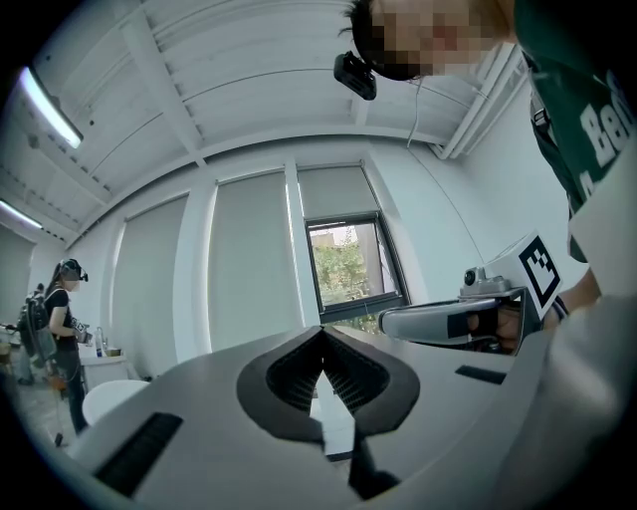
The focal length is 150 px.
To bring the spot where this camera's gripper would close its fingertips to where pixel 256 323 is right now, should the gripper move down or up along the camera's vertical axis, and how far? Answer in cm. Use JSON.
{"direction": "down", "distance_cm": 42.3}

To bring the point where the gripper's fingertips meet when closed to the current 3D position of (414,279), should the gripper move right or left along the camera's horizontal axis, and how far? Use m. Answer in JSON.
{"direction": "right", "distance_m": 0.691}

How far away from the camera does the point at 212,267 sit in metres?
1.06

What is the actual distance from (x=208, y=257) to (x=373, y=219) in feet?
4.83

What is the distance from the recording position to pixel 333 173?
1368 millimetres

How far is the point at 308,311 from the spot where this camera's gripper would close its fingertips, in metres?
0.77

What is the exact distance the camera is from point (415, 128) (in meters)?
1.05

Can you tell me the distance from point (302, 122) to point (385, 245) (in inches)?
53.09

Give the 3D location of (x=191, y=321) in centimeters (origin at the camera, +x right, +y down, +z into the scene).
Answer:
(-87.3, 45.1, 79.5)

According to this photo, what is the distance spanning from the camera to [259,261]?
108.1 cm

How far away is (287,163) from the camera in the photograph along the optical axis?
1174mm

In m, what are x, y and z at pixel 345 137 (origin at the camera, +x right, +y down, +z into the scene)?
(0.270, -1.197, 1.290)

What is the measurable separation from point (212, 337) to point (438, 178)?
246.1 centimetres

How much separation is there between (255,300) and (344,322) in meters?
0.67

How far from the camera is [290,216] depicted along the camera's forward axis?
1.03 m

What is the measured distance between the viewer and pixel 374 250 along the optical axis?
1345mm

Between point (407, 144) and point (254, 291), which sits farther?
point (407, 144)

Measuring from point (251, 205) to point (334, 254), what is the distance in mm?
854

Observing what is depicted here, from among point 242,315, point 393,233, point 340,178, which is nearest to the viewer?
point 242,315

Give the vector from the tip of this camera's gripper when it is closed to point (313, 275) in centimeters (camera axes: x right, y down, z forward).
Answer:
(-5.8, 10.6, 106.5)

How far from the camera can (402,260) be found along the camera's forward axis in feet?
3.65

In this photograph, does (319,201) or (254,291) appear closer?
(254,291)

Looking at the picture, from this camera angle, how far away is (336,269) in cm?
127.0

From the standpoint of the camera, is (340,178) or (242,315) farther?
(340,178)

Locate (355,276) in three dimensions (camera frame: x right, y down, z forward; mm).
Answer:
(317, 184, 1276)

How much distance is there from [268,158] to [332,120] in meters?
0.71

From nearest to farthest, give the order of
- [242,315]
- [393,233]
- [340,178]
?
1. [242,315]
2. [393,233]
3. [340,178]
